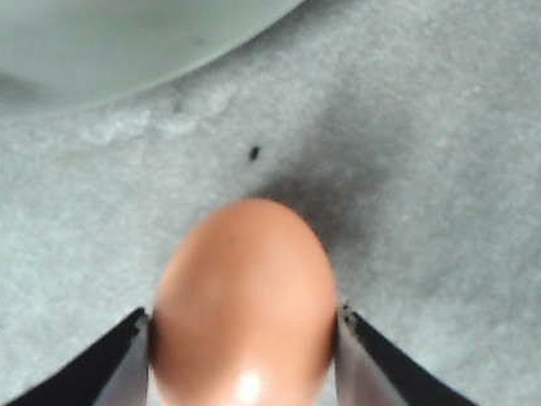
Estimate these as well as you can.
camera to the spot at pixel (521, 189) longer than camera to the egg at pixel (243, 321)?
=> Yes.
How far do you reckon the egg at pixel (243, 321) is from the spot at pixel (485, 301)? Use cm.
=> 7.2cm.
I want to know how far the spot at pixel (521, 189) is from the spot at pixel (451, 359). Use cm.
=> 4.7cm.
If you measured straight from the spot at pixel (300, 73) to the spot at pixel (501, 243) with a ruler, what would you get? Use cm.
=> 6.7cm.
